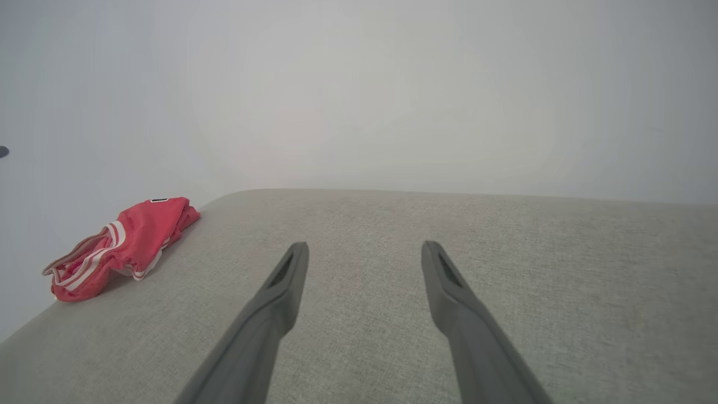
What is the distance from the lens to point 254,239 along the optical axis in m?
0.340

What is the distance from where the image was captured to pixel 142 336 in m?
0.249

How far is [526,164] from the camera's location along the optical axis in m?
0.418

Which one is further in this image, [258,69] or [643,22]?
[258,69]

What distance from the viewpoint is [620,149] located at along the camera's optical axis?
351 mm

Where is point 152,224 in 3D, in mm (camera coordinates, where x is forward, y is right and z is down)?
(369, -277, 32)

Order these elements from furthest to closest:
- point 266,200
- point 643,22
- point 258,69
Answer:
point 258,69
point 266,200
point 643,22

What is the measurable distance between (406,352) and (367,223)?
0.511ft

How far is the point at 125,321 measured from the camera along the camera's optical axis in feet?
0.904

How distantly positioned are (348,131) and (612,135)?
0.400 m

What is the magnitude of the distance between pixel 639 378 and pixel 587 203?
0.177m

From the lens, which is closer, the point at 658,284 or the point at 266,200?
the point at 658,284

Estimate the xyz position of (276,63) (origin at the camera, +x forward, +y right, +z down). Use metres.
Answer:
(0.526, -0.155, -0.263)

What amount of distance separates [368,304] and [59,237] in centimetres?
90.8

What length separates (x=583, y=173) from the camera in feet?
1.267

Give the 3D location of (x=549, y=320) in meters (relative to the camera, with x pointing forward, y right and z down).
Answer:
(0.167, 0.118, 0.073)

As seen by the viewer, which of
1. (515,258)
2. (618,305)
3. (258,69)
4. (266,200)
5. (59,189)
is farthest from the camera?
(59,189)

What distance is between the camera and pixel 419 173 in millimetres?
513

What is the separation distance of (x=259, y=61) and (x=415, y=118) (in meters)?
0.328

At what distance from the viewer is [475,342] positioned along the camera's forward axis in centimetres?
6.7

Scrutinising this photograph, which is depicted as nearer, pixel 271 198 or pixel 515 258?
pixel 515 258

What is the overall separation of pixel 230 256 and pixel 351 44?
36.5cm

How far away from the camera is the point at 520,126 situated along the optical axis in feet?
1.294
